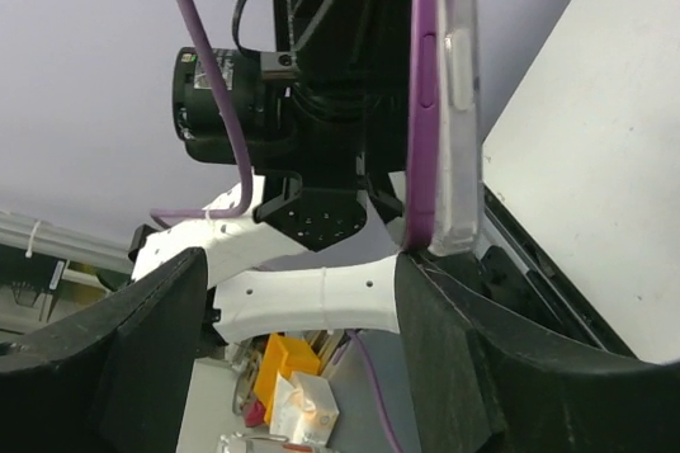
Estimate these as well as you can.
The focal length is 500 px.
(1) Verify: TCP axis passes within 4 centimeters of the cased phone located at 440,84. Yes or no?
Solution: no
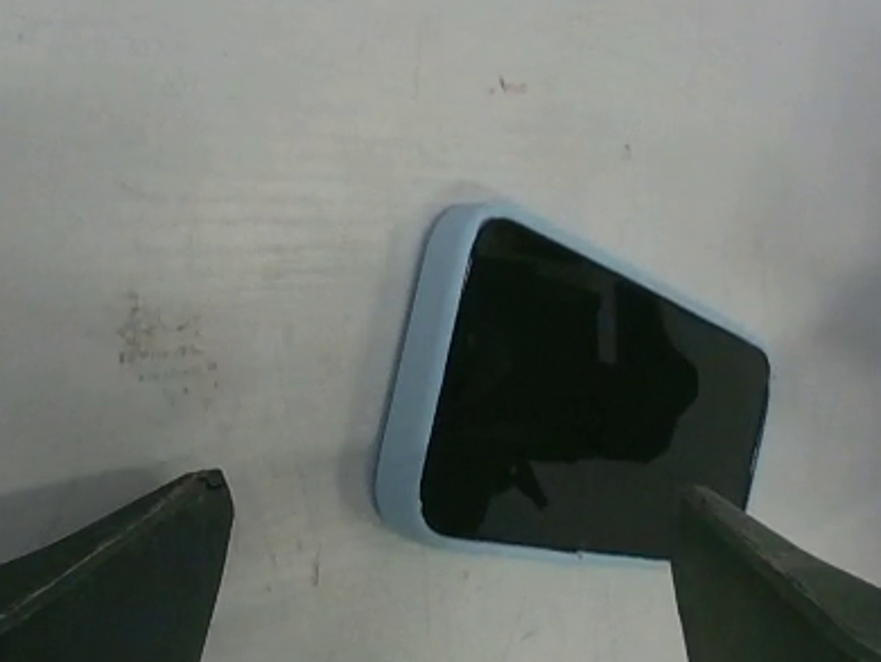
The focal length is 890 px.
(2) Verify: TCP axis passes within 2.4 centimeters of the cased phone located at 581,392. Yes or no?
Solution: no
